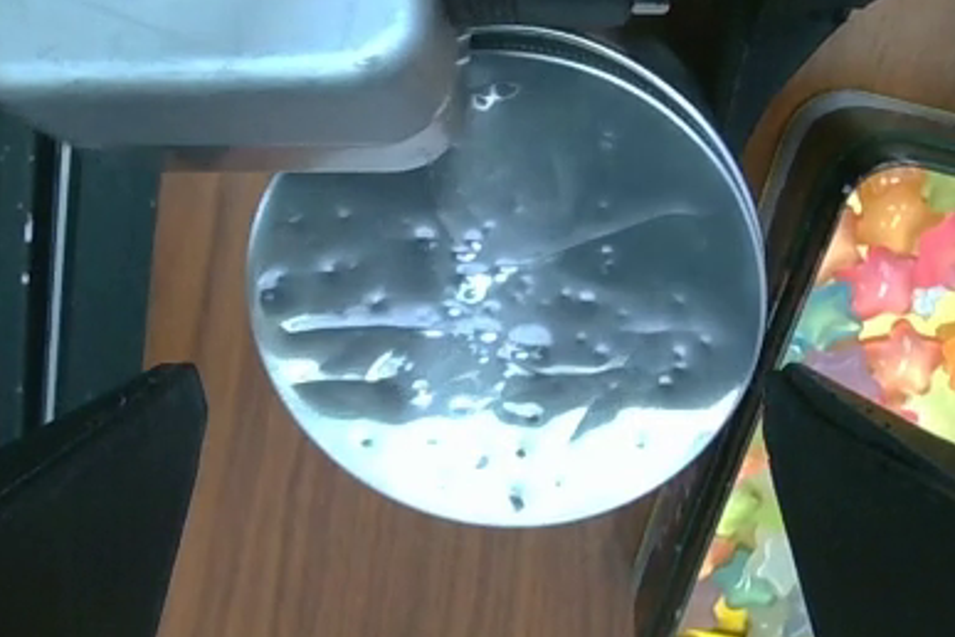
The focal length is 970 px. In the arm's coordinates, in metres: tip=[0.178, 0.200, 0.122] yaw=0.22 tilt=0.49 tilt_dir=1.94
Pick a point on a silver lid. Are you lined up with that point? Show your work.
Silver lid: at (512, 327)
Where the gripper would land: (484, 346)
Offset right in the image ≈ 0.005 m
Offset up in the image ≈ 0.004 m
Image right, in the arm's axes = (cos(yaw), sin(yaw)) = (cos(0.22), sin(0.22)) = (0.976, 0.218)
Image up, in the arm's axes = (-sin(yaw), cos(yaw)) = (-0.218, 0.976)
Move = offset right × image right + offset up × image up = 0.005 × (0.976, 0.218) + 0.004 × (-0.218, 0.976) = (0.004, 0.005) m
New position = tip + move = (0.178, 0.200) + (0.004, 0.005) = (0.182, 0.205) m
Distance to move = √(0.004² + 0.005²) = 0.006 m
Lined up (within 0.02 m)? 0.006 < 0.02, so yes
